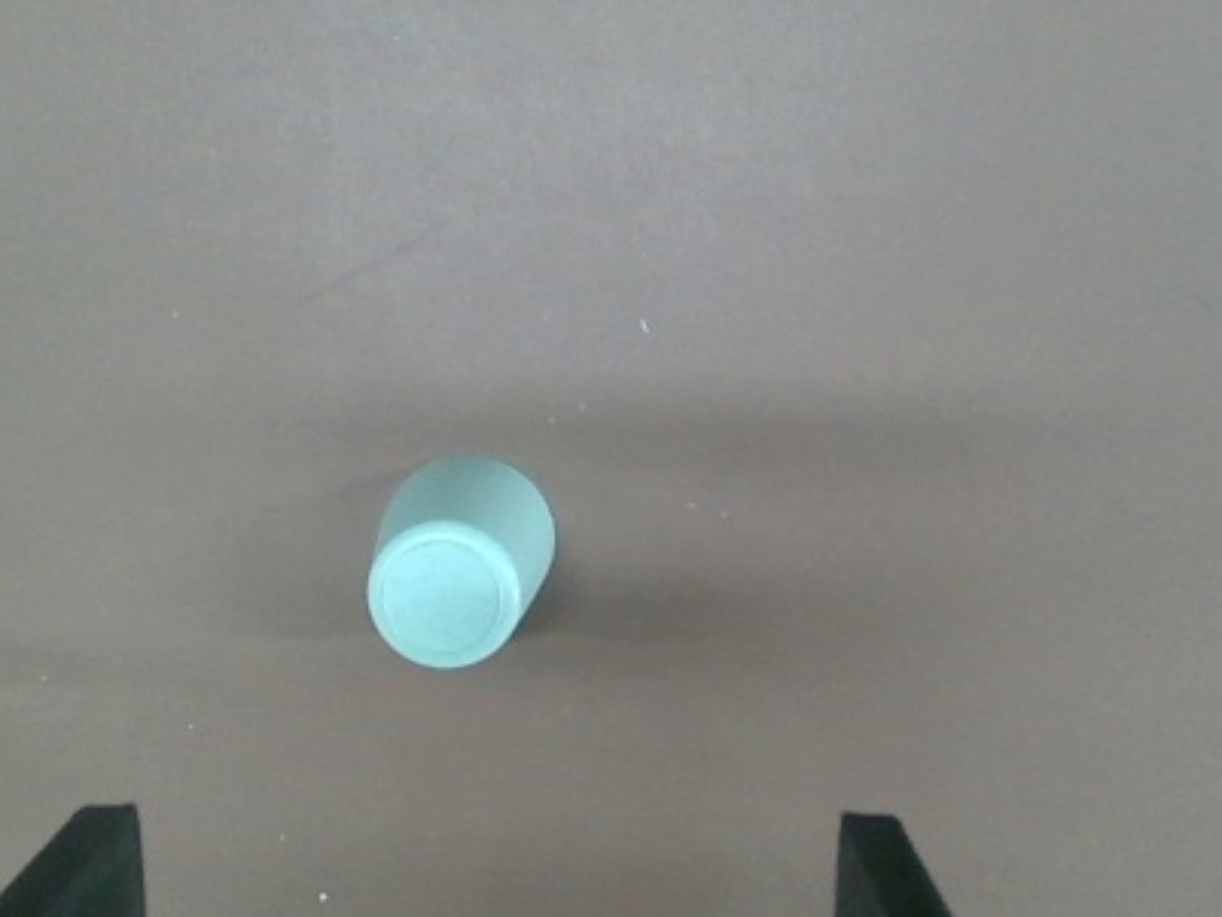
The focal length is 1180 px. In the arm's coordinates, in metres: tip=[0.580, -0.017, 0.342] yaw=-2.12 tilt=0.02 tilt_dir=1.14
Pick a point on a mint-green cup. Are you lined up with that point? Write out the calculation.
Mint-green cup: pixel (467, 537)
Where the gripper would land: (563, 457)
Offset right in the picture ≈ -0.033 m
Offset up in the picture ≈ -0.017 m
Picture right, in the arm's axes = (cos(yaw), sin(yaw)) = (cos(-2.12), sin(-2.12)) = (-0.522, -0.853)
Picture up, in the arm's axes = (-sin(yaw), cos(yaw)) = (0.853, -0.522)
Move = offset right × picture right + offset up × picture up = -0.033 × (-0.522, -0.853) + (-0.017) × (0.853, -0.522) = (0.003, 0.037) m
Goal = tip + move = (0.580, -0.017) + (0.003, 0.037) = (0.583, 0.020) m
Distance to move = √(0.003² + 0.037²) = 0.037 m
Lined up (within 0.02 m)? 0.037 ≥ 0.02, so no
